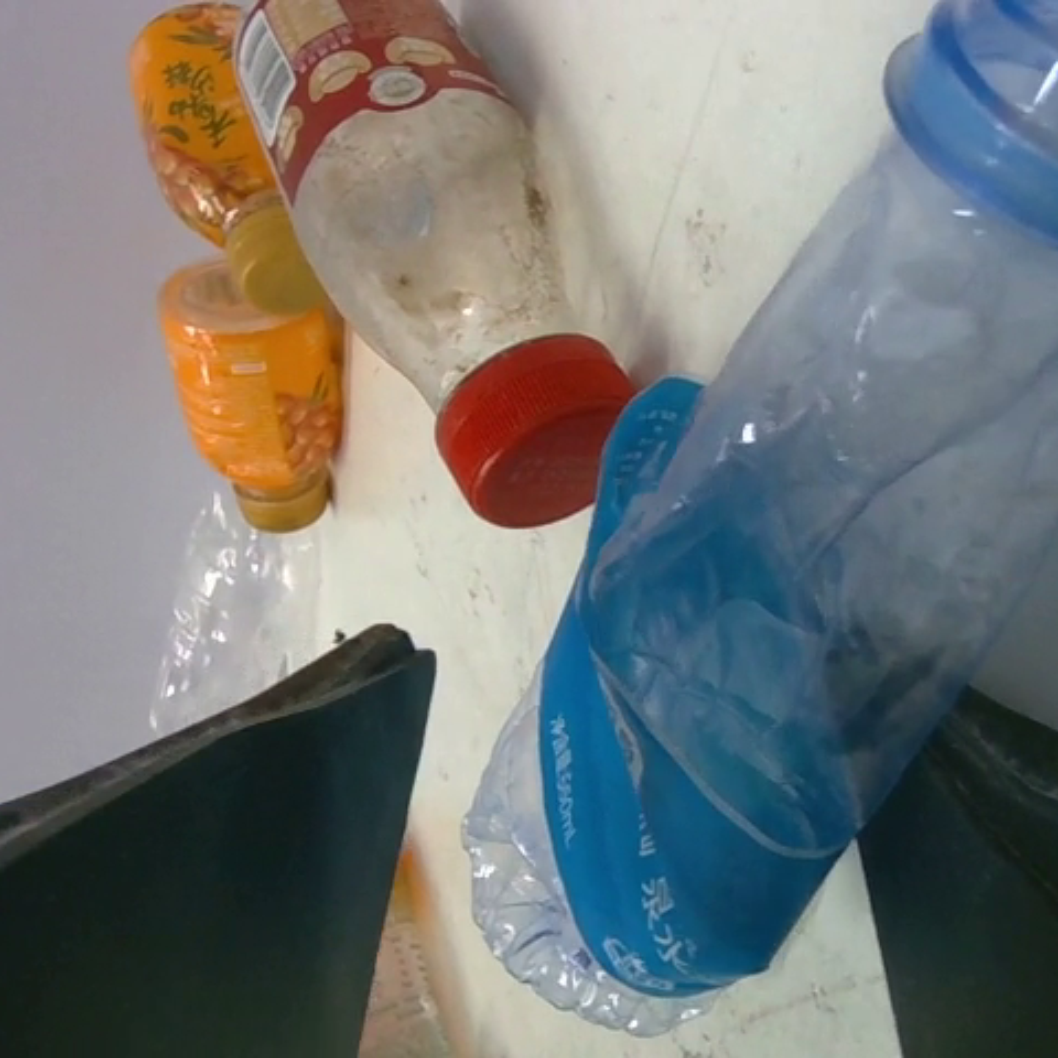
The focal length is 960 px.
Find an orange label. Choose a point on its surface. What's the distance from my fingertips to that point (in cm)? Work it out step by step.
Where the fingertips would meet: pixel (633, 645), depth ~ 14.9 cm
Orange label: pixel (252, 362), depth ~ 37.2 cm
Forward = object depth - fingertip depth = 37.2 - 14.9 = 22.3 cm
Right of the fingertips ~ -15.3 cm
Down from the fingertips ~ -8.3 cm
Distance = sqrt(forward**2 + right**2 + down**2) = sqrt(22.3**2 + (-15.3)**2 + (-8.3)**2) = 28.3 cm
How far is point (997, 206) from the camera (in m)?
0.091
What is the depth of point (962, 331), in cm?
9.7
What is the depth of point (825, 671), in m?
0.104
